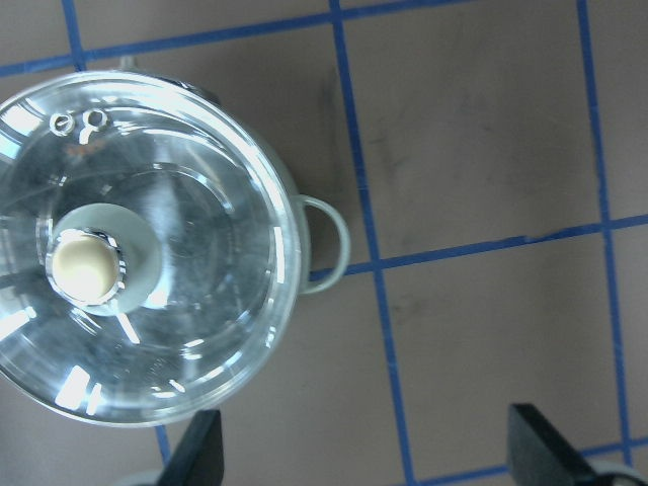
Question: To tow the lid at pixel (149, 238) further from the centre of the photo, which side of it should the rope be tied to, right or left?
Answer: left

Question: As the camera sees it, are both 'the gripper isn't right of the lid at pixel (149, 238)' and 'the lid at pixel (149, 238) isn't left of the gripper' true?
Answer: no

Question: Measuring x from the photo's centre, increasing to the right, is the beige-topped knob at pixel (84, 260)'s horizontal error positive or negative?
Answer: negative

